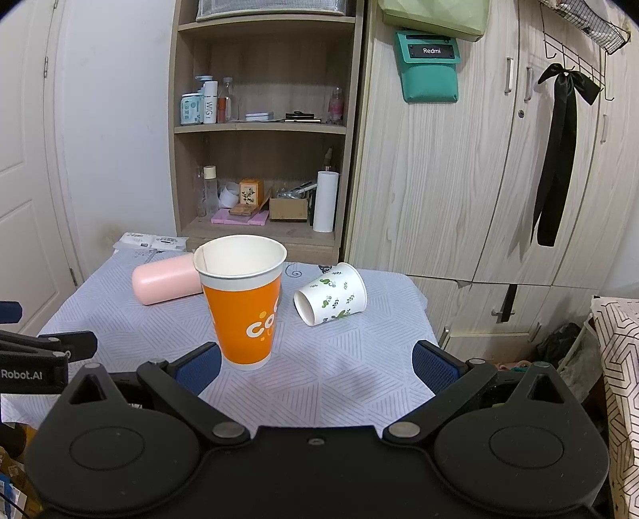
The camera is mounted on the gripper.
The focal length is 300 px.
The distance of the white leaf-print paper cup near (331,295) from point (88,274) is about 1603 mm.
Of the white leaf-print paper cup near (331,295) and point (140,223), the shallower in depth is the white leaf-print paper cup near (331,295).
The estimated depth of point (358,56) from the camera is 561 mm.
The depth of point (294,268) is 522 mm.
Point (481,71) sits 497 mm from the camera.
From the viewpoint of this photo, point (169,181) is 1080 mm away.
